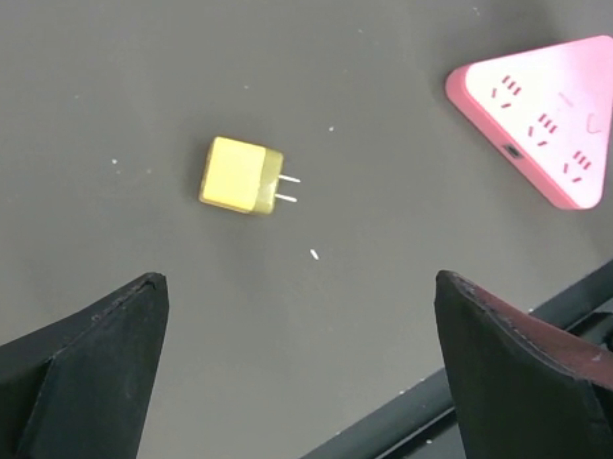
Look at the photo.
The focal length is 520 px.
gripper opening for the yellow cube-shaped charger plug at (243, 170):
4.5 centimetres.
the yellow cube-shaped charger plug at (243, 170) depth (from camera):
31.7 centimetres.
